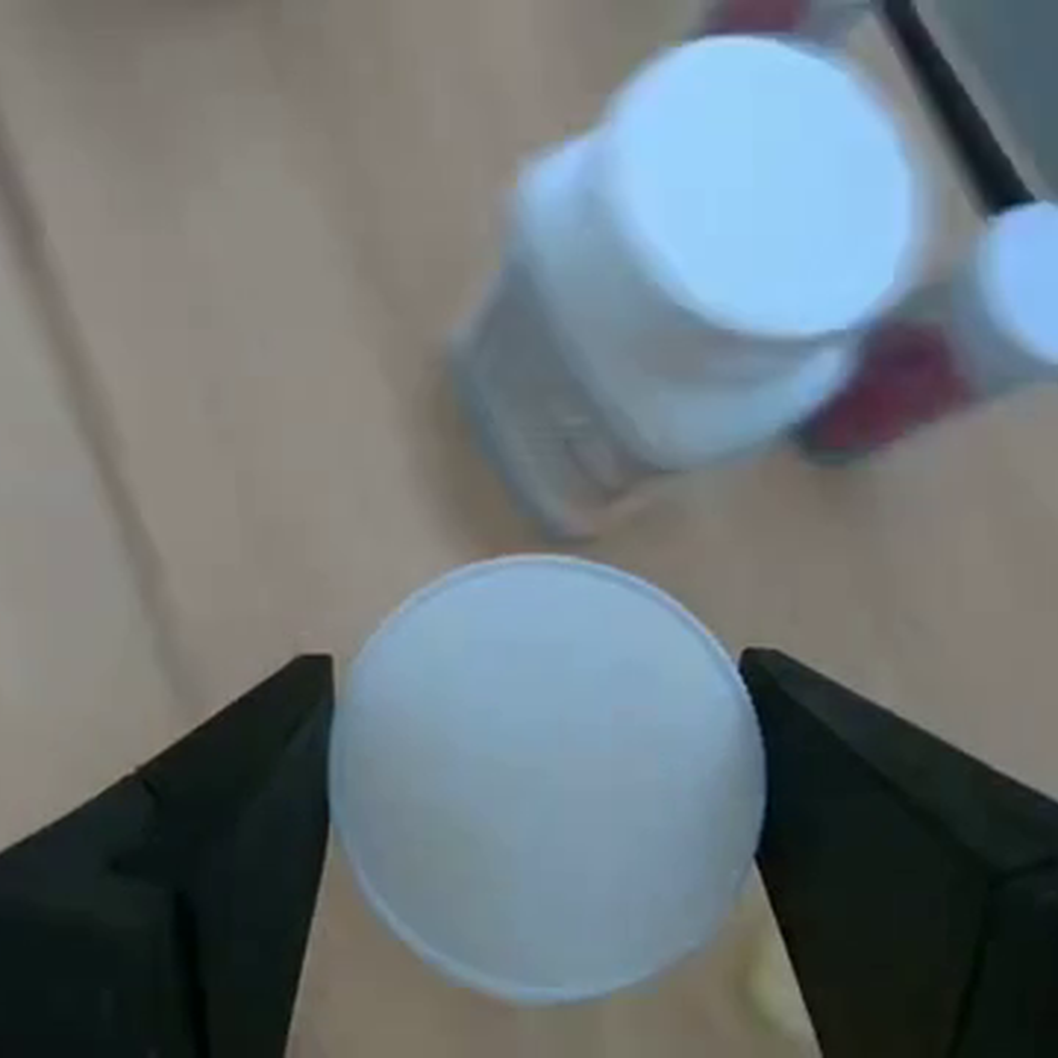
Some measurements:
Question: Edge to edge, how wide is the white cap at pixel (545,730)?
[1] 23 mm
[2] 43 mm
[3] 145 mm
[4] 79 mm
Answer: 2

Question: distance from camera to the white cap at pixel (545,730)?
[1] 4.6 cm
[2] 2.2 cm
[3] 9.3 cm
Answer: 3

